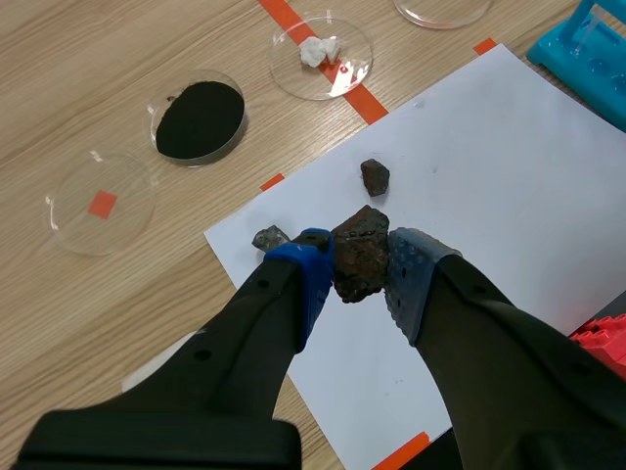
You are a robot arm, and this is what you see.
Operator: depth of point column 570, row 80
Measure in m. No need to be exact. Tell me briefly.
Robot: Point column 570, row 80 sits 0.29 metres from the camera.
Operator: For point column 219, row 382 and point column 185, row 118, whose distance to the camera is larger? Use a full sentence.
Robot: Between point column 219, row 382 and point column 185, row 118, the greater distance from the camera belongs to point column 185, row 118.
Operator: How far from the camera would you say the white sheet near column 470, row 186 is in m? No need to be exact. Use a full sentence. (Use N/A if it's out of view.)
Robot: The camera's distance to the white sheet near column 470, row 186 comes out to 0.29 metres.
